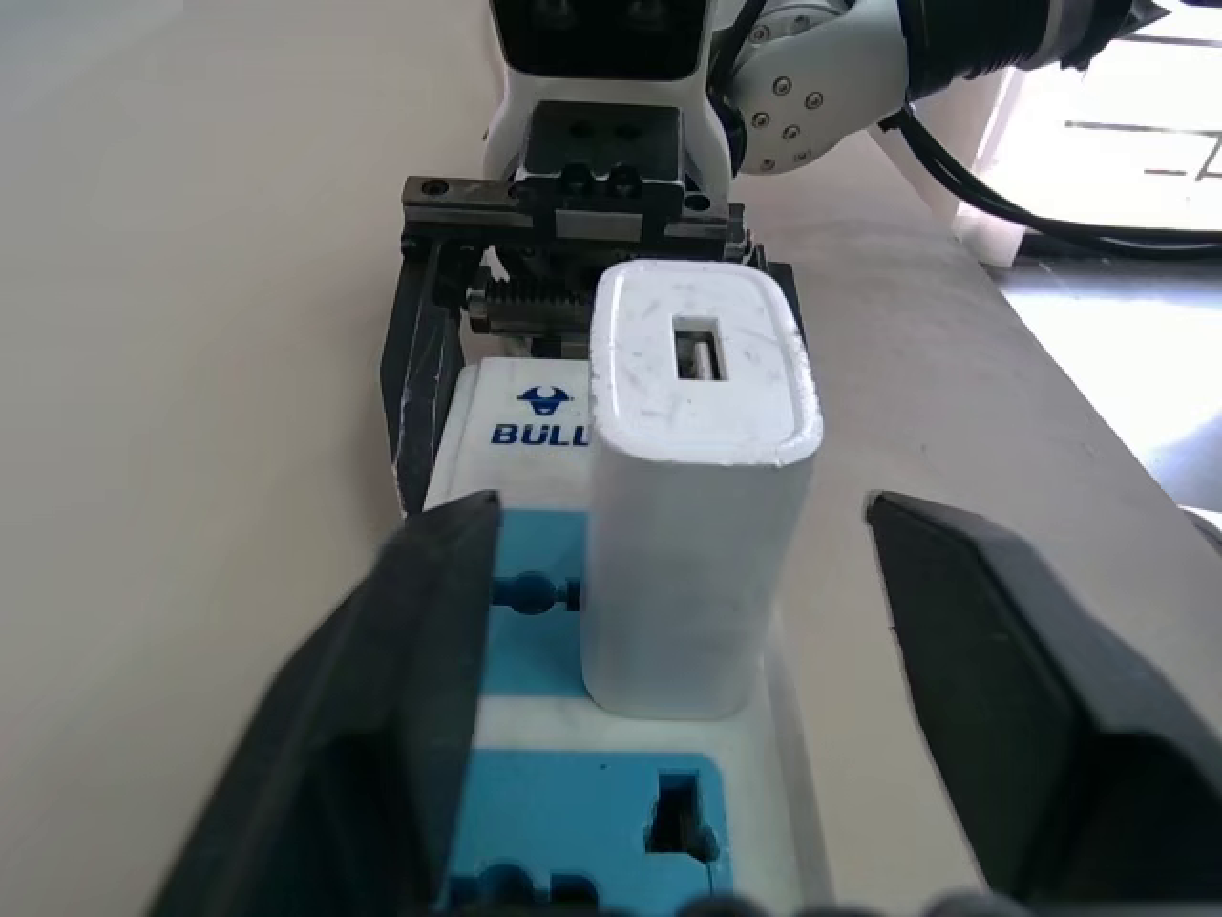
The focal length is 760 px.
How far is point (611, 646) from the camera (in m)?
0.102
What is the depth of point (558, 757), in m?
0.105
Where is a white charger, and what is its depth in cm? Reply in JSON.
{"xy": [697, 507], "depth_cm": 8.3}
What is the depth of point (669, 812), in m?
0.106
